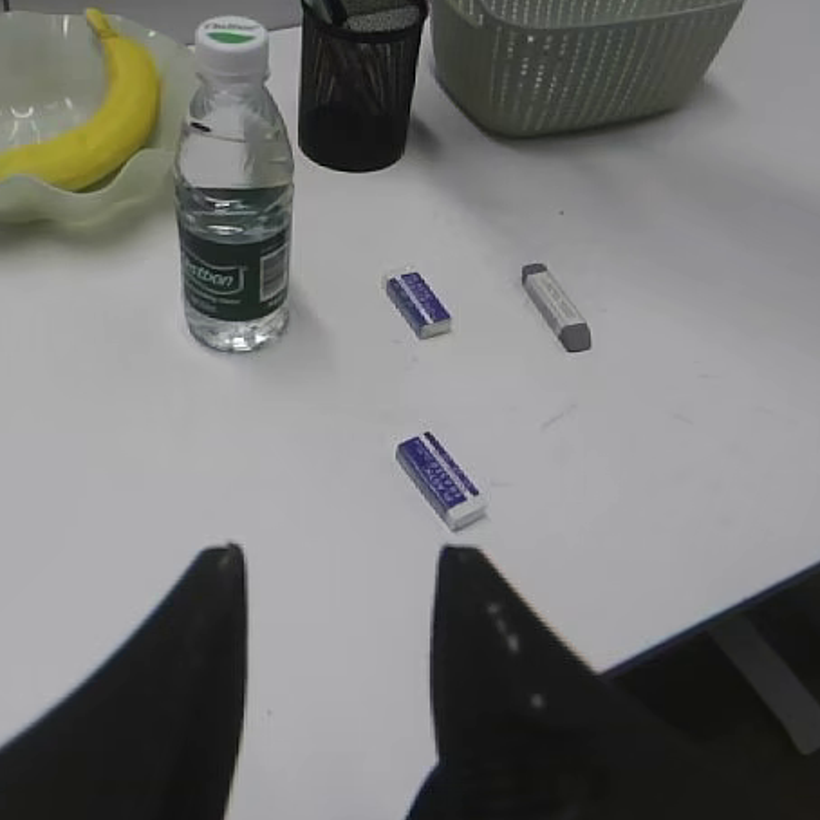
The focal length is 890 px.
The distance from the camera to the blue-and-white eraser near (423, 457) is 43.1 centimeters.
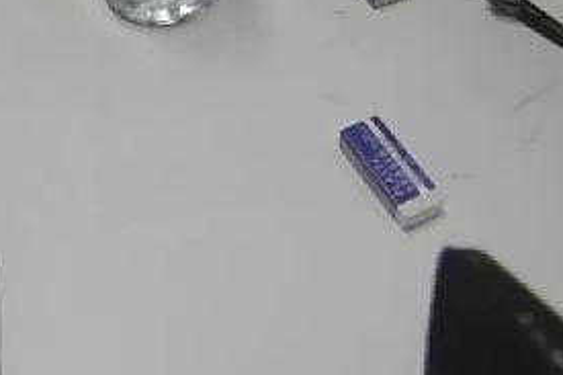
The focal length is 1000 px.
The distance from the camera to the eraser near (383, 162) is 42.0 centimeters.
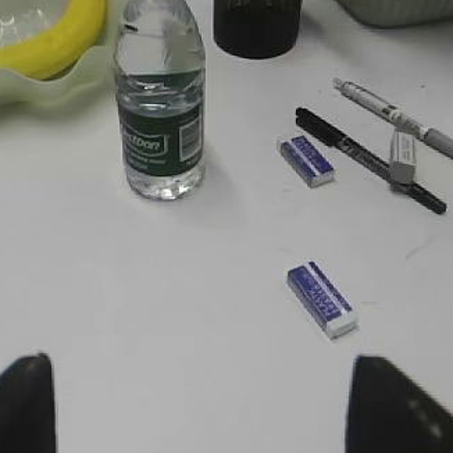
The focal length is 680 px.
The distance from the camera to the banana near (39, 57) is 55.7 centimeters.
